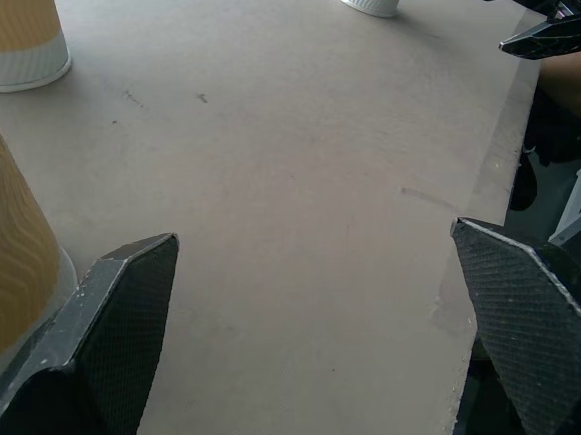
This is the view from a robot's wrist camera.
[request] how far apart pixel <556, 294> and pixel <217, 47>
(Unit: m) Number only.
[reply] 0.267
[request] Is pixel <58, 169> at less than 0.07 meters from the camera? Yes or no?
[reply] No.
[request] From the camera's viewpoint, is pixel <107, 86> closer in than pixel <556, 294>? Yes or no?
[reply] No.
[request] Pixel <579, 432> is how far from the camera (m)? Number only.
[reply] 0.062
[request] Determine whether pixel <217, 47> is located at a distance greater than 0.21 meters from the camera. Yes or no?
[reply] Yes.
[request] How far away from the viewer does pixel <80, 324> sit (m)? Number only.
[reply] 0.060
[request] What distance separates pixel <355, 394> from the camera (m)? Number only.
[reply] 0.141
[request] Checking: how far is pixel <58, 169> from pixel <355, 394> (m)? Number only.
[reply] 0.155
